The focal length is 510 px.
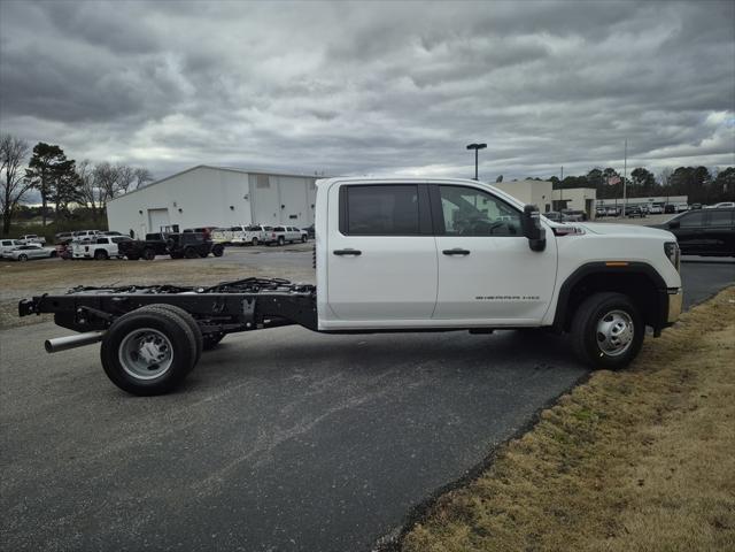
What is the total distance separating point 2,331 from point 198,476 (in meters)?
7.52

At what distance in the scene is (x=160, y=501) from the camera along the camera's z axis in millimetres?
3100

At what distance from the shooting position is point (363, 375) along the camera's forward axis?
17.6 feet

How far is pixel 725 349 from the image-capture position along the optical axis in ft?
19.0

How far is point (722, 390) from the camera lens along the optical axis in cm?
445

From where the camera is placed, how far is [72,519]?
294 cm

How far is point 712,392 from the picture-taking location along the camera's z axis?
445cm

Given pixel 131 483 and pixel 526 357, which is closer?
pixel 131 483

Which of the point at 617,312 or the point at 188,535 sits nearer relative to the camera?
the point at 188,535

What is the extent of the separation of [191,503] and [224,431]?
101 cm

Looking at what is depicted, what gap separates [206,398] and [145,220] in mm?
64501

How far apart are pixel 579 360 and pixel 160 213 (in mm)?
64059

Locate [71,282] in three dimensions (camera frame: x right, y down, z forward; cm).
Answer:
(-1063, 23, 1820)

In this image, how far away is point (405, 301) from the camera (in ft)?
16.8

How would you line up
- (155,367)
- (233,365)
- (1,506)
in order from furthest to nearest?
(233,365)
(155,367)
(1,506)

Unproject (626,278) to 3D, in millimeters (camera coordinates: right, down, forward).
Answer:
(2841, 32, 5559)

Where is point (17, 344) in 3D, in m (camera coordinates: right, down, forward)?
(-5.25, 1.03, 7.61)

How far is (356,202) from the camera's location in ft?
17.1

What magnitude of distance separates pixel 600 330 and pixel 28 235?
76.9 metres

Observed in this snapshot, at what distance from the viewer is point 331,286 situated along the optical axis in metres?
5.10

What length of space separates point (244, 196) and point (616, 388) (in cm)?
5521

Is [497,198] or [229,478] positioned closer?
[229,478]

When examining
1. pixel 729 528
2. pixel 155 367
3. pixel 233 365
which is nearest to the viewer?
pixel 729 528
